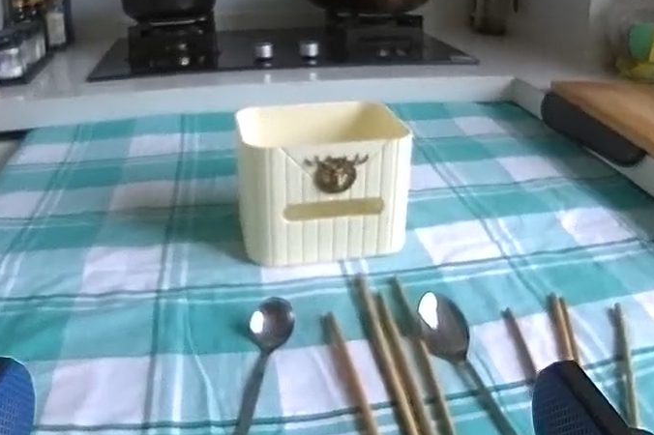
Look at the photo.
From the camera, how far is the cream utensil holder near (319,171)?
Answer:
~54.7 centimetres
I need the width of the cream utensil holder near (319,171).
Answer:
~16.2 centimetres
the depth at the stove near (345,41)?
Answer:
~122.8 centimetres
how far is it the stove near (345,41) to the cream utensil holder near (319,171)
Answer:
~75.3 centimetres
